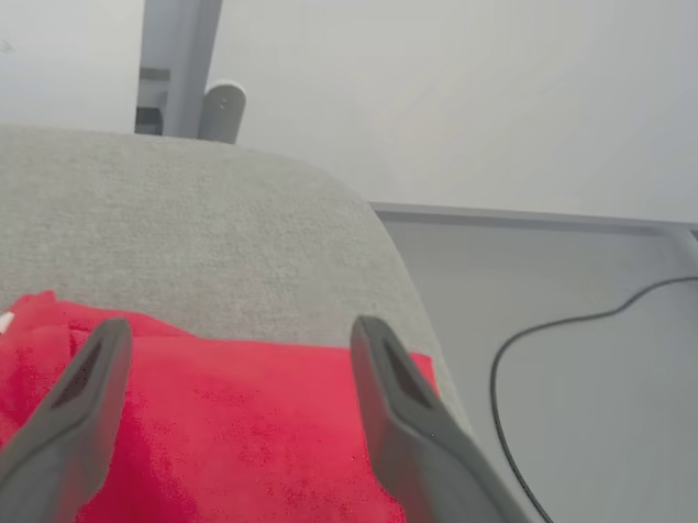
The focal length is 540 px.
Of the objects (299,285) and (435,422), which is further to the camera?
(299,285)

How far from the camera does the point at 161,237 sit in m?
0.302

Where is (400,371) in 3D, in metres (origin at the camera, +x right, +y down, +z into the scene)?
(0.008, 0.019, 0.097)

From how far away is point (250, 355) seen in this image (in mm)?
227

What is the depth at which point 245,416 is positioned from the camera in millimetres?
199

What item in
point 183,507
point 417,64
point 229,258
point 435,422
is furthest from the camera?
point 417,64

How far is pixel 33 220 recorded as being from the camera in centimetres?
26.9

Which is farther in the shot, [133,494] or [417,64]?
[417,64]

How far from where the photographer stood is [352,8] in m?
0.557

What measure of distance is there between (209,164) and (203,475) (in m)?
0.242

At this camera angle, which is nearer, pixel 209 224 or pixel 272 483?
pixel 272 483

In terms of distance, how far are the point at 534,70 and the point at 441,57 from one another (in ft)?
0.454

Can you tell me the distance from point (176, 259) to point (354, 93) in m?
0.415

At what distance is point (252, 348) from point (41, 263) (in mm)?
122

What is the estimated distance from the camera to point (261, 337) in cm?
28.4

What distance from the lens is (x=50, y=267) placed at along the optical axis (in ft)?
0.837

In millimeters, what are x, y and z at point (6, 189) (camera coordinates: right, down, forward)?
(-191, -40, 274)

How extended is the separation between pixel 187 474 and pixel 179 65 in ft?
1.479

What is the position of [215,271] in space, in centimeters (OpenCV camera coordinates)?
(-7.5, 0.7, 30.4)

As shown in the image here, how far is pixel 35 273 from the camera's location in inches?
9.79

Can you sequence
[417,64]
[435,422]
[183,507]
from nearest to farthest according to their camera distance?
[435,422] → [183,507] → [417,64]

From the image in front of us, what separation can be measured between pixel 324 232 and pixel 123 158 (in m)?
0.142

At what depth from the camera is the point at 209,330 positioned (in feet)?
0.900
